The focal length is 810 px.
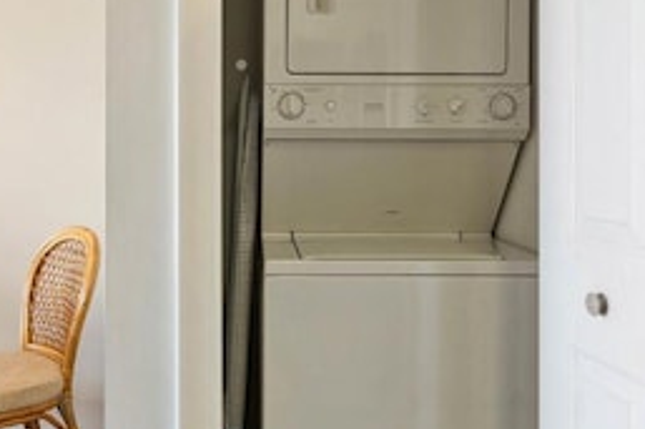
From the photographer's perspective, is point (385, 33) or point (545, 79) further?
point (385, 33)

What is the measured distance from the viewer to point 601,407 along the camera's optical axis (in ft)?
4.95

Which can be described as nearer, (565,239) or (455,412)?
(565,239)

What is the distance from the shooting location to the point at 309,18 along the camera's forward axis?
2.17 meters

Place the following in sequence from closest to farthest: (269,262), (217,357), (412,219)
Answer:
(217,357) < (269,262) < (412,219)

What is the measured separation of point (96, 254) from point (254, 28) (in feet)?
3.21

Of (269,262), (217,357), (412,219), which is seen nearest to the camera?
(217,357)

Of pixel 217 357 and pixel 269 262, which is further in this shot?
pixel 269 262

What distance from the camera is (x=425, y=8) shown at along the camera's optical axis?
7.18 ft

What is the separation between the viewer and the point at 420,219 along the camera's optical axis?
2449mm

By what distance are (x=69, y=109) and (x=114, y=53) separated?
6.30 feet

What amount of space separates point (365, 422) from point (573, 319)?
668mm

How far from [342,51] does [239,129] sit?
0.57 m

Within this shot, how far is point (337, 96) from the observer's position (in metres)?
2.20

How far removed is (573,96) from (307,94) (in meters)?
0.83

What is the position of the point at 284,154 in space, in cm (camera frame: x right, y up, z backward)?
(-11, 18, -231)

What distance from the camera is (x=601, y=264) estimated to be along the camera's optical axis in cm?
148

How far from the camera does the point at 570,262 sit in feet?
5.25

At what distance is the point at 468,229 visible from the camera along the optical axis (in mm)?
2479

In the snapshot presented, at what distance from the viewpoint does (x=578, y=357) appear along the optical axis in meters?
1.59

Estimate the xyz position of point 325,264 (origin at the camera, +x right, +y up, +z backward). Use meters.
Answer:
(0.00, -0.12, -2.04)

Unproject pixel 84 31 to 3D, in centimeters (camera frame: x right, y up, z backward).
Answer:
(-97, 75, -316)

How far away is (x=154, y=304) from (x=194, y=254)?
121 millimetres
